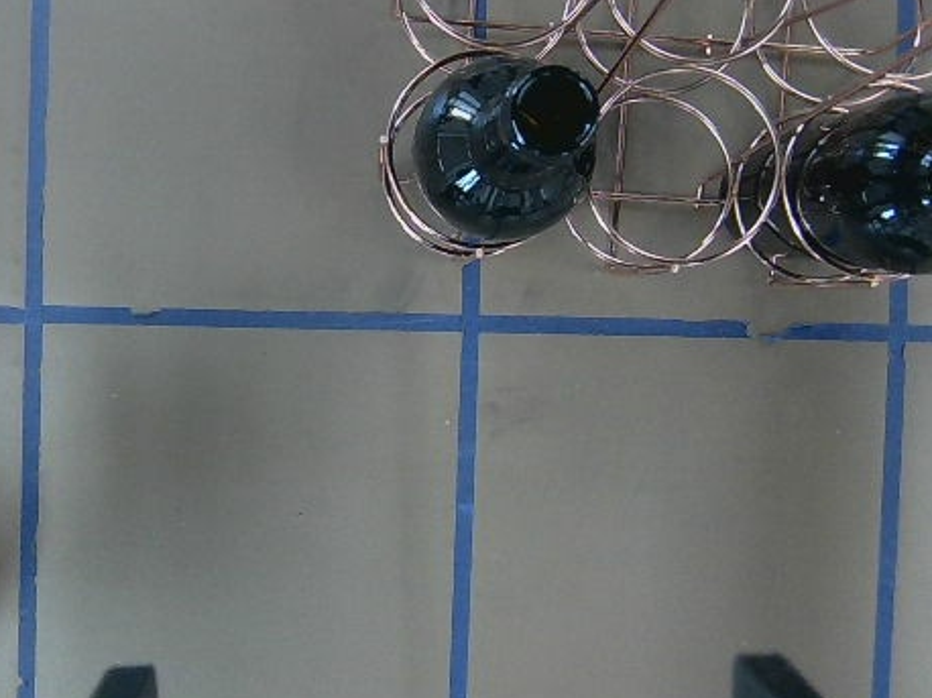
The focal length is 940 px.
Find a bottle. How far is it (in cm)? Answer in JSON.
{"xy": [507, 127], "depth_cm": 27.2}
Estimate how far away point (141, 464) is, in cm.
53.0
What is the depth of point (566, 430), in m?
0.53
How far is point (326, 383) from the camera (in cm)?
52.8
